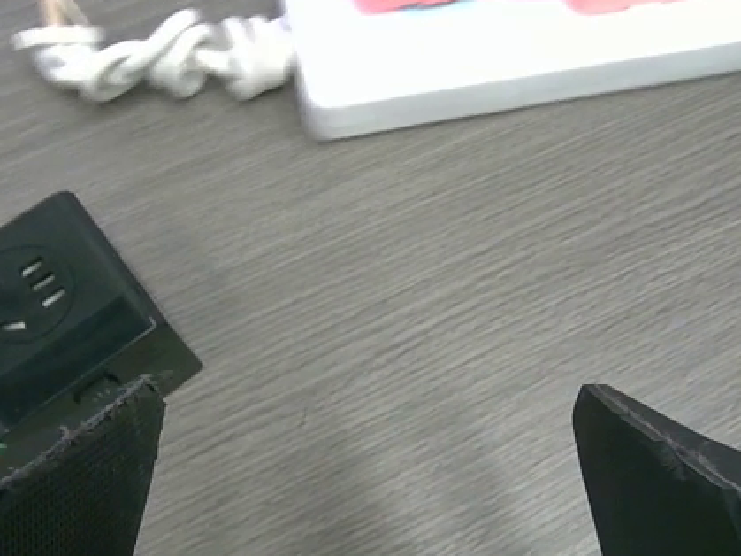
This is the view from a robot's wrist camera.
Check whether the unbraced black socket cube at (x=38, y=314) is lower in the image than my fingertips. no
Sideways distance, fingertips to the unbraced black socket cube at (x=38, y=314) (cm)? 10.2 cm left
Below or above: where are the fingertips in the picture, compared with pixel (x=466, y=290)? below
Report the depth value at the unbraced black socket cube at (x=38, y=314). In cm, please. 20.8 cm
